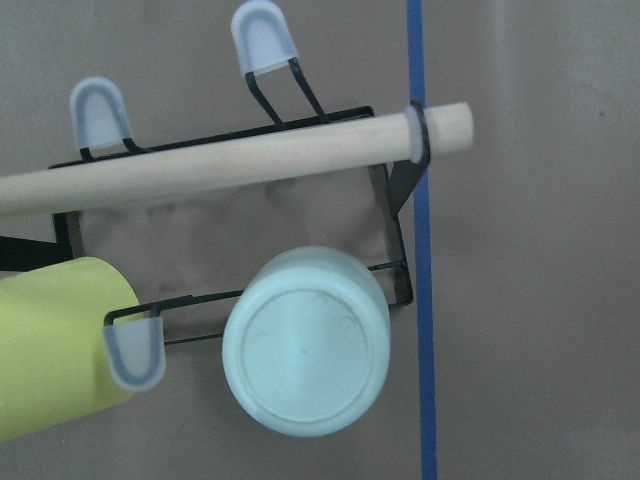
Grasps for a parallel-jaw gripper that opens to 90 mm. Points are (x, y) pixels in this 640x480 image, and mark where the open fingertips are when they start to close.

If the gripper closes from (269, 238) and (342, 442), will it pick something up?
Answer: Yes

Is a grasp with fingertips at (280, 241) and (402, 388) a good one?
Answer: Yes

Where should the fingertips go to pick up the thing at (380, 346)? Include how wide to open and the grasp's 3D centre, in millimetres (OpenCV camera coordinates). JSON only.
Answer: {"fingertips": [[228, 281], [400, 393]], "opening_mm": 80, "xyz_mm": [-3, 37, 184]}

